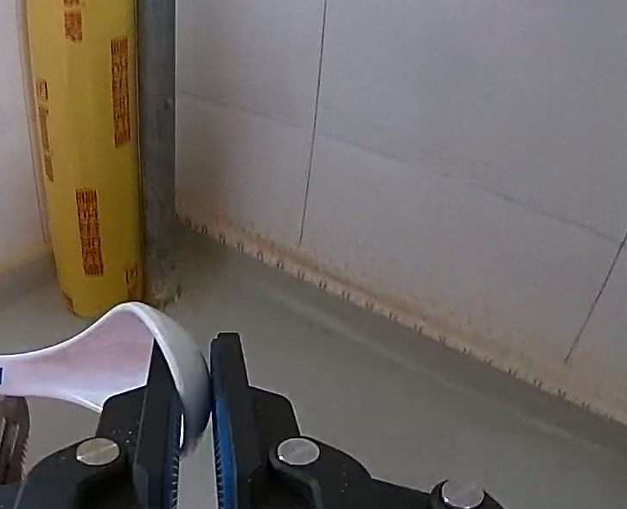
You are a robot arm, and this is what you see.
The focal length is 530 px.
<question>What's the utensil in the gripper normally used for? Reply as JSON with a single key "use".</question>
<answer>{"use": "scooping or serving food and liquids"}</answer>
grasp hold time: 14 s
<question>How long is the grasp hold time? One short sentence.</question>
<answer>The grasp hold time is 14 s.</answer>
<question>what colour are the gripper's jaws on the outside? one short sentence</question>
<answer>The gripper's jaws are mainly black.</answer>
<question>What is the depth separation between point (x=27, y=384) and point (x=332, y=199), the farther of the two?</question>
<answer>Close to 36 cm.</answer>
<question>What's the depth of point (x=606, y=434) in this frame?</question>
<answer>Point (x=606, y=434) sits about 44 cm away.</answer>
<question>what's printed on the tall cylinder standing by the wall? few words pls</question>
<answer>Red blocks of text-like markings</answer>
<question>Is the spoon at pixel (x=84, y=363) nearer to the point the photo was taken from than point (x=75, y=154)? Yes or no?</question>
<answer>yes</answer>
